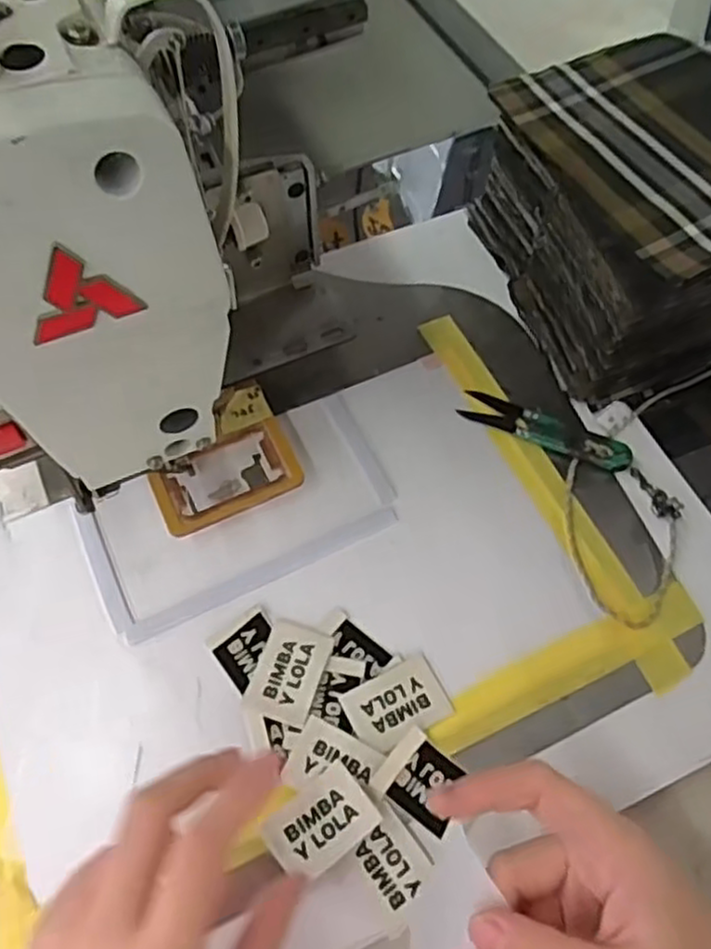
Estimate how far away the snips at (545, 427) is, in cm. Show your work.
Edge pixels: (465, 391), (634, 458)
Actual size ≈ 11.2 cm
Size in pixels = √((634 - 465)² + (458 - 391)²) = 182 px
Focal length ≈ 740 px
Depth = focal length × actual size / size in pixels = 740 × 11.2 / 182 = 45.5 cm
